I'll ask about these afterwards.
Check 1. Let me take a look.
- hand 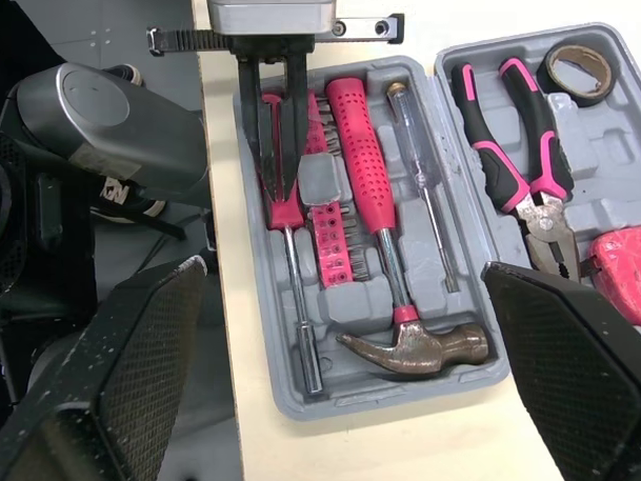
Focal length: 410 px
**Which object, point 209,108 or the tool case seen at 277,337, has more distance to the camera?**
Point 209,108

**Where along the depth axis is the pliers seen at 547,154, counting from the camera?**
236 mm

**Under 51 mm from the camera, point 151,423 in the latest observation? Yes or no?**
No

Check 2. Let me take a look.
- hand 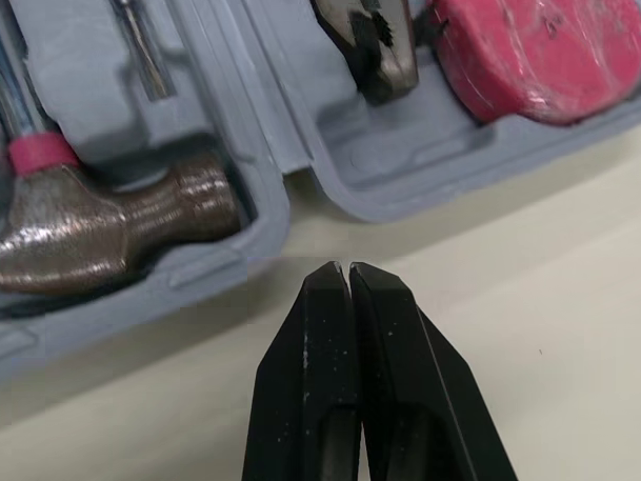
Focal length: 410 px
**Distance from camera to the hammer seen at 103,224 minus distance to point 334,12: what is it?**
-21 mm

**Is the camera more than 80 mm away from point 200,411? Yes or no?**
Yes

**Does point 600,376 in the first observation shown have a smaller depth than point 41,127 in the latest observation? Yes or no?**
Yes

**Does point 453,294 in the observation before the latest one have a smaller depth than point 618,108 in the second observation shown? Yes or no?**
No

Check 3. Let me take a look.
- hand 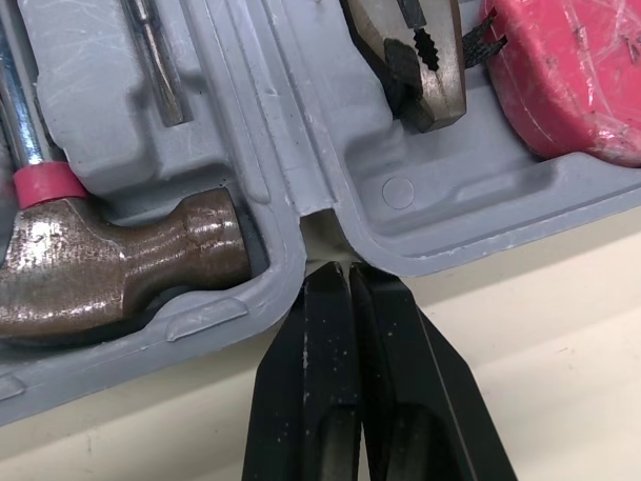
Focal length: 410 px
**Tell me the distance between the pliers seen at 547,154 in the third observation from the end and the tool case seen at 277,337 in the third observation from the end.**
185 mm

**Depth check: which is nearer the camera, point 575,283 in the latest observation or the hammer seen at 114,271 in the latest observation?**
The hammer seen at 114,271 in the latest observation

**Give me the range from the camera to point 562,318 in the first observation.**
70 mm

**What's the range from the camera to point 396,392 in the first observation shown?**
199 mm

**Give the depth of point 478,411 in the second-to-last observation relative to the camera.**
60 mm

